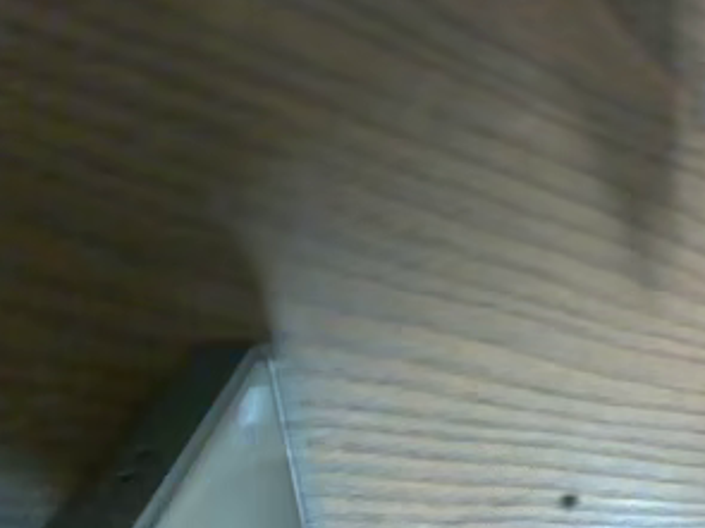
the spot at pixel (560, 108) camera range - 0.10 meters
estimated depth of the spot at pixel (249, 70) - 0.08 meters
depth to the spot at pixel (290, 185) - 0.09 meters
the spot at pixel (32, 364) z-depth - 0.09 meters
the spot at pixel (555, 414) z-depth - 0.12 meters
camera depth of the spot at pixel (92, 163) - 0.08 meters
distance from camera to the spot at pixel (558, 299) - 0.11 meters
